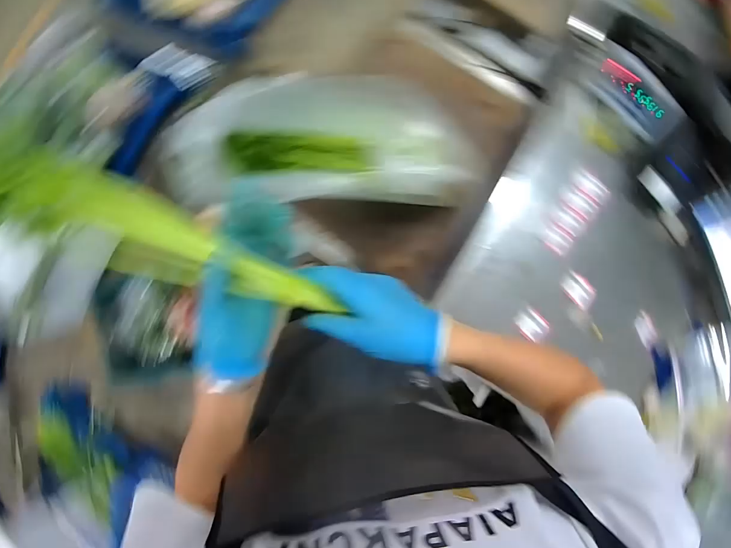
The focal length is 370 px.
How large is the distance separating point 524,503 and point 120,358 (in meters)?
1.544

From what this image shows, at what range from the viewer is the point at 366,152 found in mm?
662

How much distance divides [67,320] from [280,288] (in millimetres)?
1579

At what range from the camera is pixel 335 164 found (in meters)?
0.751

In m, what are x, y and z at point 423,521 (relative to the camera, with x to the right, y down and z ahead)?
(0.040, 0.166, 0.207)

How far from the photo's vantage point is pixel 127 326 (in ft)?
3.974

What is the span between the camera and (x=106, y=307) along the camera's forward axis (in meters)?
1.210

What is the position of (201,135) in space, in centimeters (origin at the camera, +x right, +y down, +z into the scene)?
(-24.3, -20.6, 48.7)

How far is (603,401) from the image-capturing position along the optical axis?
0.295m

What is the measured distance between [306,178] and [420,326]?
475mm

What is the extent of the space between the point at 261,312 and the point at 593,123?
2.537 feet

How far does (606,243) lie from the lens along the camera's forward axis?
67.1cm

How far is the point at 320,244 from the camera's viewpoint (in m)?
1.012

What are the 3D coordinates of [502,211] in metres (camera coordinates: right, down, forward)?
(0.257, -0.116, 0.655)

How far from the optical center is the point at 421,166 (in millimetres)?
629

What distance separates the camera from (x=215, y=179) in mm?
486
